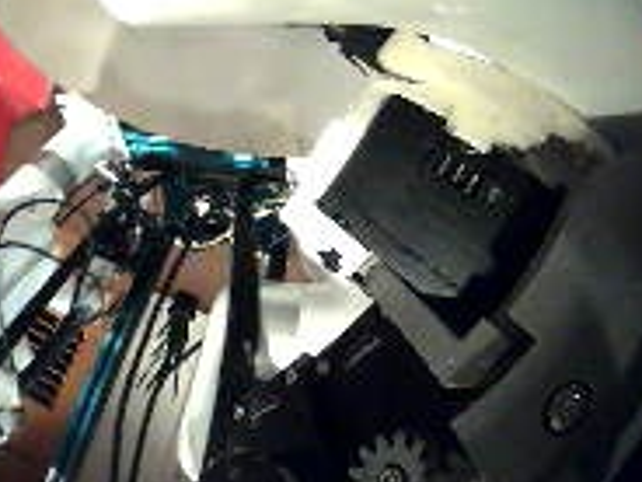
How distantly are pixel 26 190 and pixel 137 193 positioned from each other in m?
0.190

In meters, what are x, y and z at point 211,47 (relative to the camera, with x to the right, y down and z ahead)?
(-0.106, -0.207, 0.217)

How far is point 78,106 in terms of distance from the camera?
0.302 meters

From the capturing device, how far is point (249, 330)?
0.219 meters

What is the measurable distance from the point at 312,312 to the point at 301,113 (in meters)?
0.220

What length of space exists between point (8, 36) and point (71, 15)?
6.51 inches

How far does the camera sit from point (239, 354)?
0.660 ft

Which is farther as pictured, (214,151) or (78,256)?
(214,151)

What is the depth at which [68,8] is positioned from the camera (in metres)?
0.134

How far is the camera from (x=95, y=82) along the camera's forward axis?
225mm

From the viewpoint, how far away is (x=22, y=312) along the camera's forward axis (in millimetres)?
157

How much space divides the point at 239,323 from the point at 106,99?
348 mm

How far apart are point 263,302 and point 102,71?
1.152ft

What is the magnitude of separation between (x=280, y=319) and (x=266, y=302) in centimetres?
2.1

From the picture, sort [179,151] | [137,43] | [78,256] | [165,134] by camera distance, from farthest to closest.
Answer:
[179,151] → [165,134] → [78,256] → [137,43]

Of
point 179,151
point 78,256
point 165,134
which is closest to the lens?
point 78,256

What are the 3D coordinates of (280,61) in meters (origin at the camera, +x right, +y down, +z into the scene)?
(-0.032, -0.188, 0.239)

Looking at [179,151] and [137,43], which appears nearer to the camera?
[137,43]

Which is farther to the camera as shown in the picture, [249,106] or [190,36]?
[249,106]

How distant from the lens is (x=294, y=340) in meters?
0.222

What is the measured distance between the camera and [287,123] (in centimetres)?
30.4

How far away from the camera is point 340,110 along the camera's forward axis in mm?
293

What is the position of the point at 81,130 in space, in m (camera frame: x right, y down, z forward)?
(-0.407, -0.179, 0.305)
